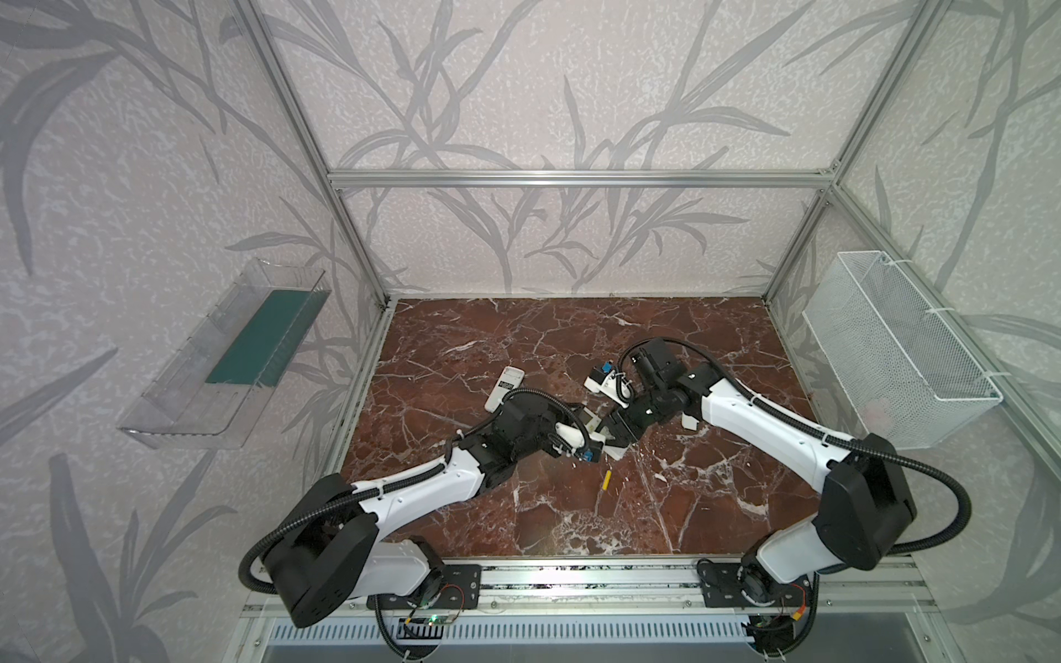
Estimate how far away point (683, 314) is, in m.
1.216
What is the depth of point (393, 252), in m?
1.162
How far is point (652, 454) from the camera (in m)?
0.932
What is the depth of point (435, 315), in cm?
121.1
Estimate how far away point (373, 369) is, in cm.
110.0
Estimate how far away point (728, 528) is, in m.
0.829
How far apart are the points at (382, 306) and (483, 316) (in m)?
0.335
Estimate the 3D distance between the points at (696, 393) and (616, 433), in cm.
18.9
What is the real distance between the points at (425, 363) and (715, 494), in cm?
77.6
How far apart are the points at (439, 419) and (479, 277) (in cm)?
45.8
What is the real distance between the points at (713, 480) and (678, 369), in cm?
36.6
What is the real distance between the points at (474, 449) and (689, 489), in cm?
51.4
